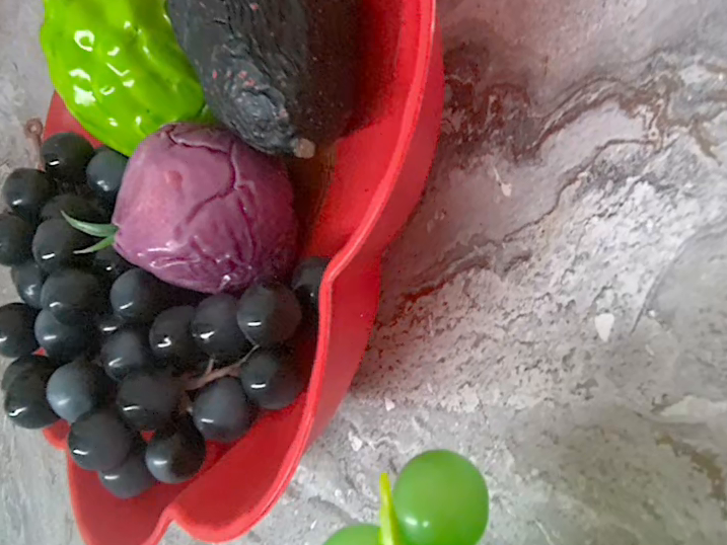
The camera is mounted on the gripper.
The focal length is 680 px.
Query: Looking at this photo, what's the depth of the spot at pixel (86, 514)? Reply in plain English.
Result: 24.0cm.
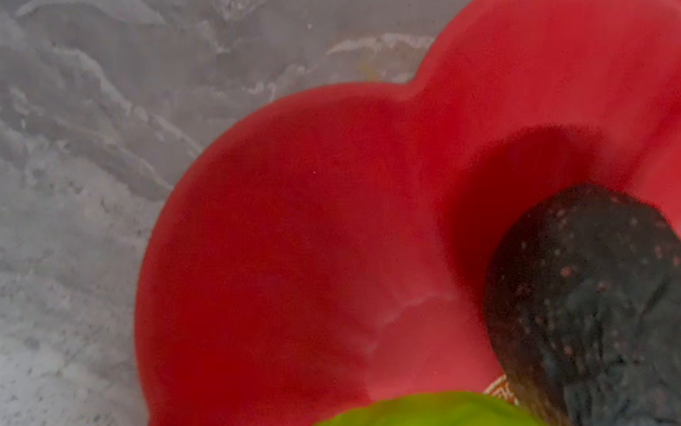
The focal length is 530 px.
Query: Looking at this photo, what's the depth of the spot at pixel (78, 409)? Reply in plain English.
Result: 16.1cm.
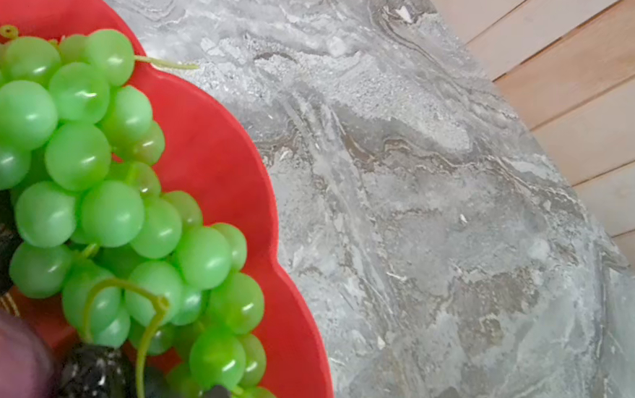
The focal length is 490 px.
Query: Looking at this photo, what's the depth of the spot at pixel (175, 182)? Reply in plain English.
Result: 19.9cm.
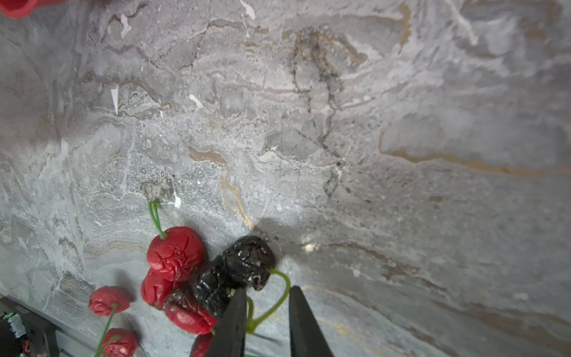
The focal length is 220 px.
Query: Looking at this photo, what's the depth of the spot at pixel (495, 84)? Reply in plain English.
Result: 8.1cm.
